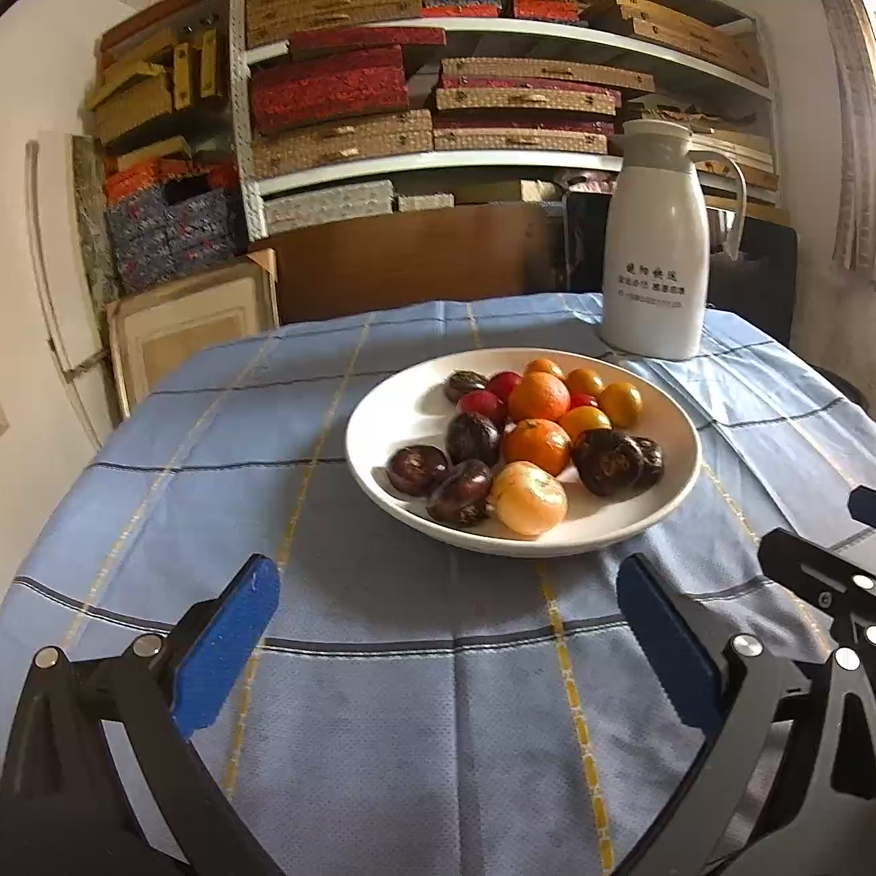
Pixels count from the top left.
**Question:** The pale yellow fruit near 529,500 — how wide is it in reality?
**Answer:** It's about 4 centimetres across.

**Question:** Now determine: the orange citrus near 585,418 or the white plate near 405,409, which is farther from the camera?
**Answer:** The white plate, I'd say.

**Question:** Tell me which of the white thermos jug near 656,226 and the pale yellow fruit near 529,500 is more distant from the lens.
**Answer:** My answer is the white thermos jug.

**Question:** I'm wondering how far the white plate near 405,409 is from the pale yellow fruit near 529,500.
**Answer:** Close to 16 centimetres.

